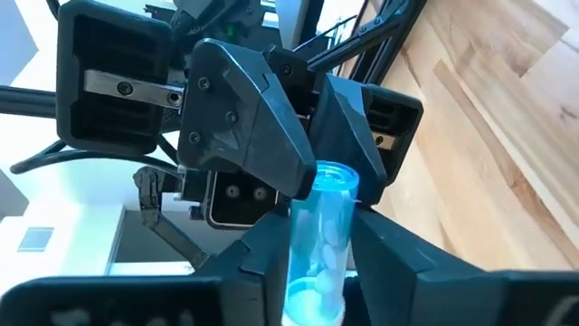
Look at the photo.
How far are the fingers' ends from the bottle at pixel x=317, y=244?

Around 16 mm

